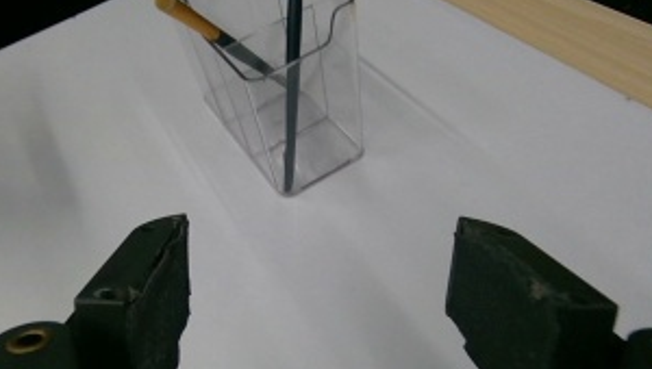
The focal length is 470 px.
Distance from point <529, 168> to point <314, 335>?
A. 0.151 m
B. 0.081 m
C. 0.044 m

A. 0.151 m

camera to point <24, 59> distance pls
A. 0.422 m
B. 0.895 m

A. 0.422 m

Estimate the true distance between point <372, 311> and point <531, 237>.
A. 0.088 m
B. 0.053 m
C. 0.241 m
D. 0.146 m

A. 0.088 m

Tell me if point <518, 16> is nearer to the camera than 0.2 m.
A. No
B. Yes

A. No

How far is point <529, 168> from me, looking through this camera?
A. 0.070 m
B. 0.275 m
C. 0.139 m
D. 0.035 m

B. 0.275 m

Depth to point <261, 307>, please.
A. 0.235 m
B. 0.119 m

A. 0.235 m

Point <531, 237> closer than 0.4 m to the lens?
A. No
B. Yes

B. Yes

